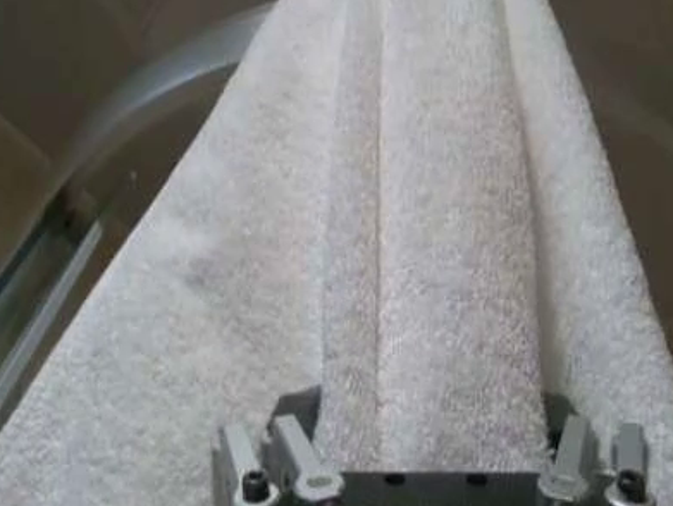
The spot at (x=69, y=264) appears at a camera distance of fifty centimetres.
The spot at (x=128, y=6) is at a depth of eighty-five centimetres.
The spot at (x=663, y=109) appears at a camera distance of forty-one centimetres.
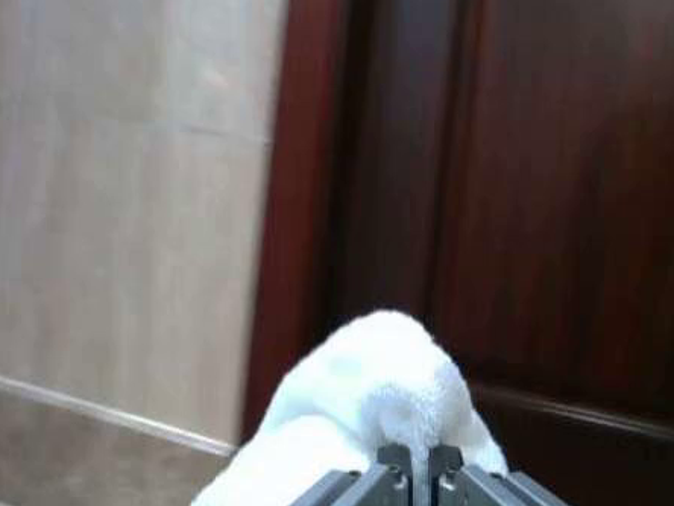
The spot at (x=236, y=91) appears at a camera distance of sixty-eight centimetres.
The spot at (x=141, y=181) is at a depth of seventy-one centimetres.
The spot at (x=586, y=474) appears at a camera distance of sixty centimetres.
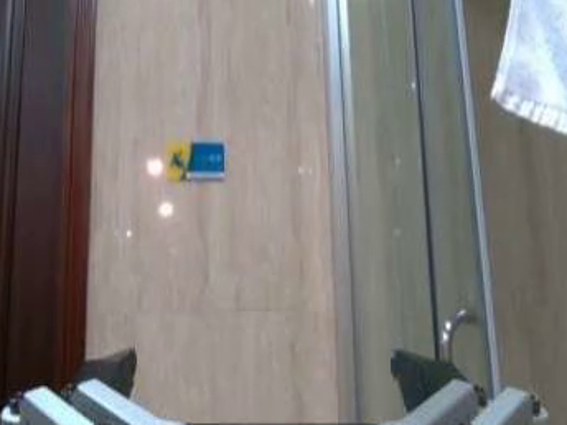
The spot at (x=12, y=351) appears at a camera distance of one hundred nine centimetres.
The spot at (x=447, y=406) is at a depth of fifteen centimetres.
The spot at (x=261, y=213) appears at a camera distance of one hundred thirteen centimetres.
